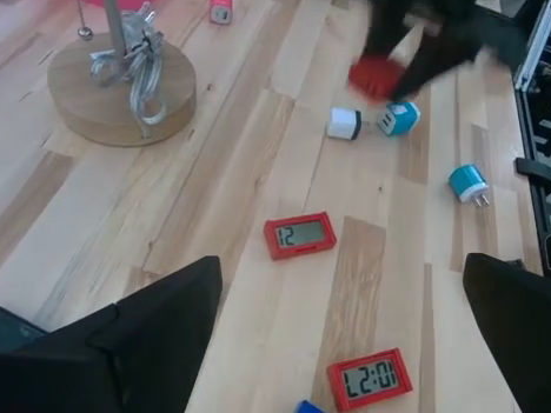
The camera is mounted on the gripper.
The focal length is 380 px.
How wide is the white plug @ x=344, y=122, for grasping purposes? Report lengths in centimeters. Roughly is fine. Something like 4 cm.
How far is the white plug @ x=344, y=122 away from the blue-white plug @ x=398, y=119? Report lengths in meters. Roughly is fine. I'd say 0.07 m.
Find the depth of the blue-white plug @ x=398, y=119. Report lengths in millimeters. Depth: 465 mm.
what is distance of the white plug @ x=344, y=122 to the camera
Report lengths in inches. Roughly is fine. Somewhere near 17 in.
